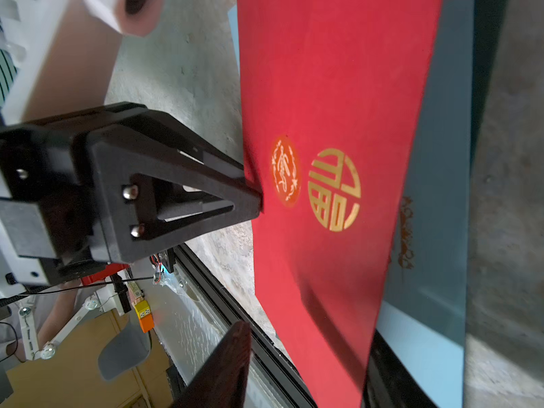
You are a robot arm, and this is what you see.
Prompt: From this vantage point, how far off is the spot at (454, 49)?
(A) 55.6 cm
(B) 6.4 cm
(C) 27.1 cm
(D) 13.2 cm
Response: (B) 6.4 cm

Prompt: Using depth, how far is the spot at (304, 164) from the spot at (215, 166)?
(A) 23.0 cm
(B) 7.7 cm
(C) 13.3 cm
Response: (B) 7.7 cm

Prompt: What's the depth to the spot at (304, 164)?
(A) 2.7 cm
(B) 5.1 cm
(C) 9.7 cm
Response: (C) 9.7 cm

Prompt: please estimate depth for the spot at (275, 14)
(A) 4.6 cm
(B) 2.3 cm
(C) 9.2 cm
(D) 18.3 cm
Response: (C) 9.2 cm

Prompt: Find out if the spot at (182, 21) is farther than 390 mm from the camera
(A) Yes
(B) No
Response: (B) No

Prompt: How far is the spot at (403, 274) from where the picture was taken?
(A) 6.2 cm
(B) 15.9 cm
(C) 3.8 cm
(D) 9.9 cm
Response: (D) 9.9 cm

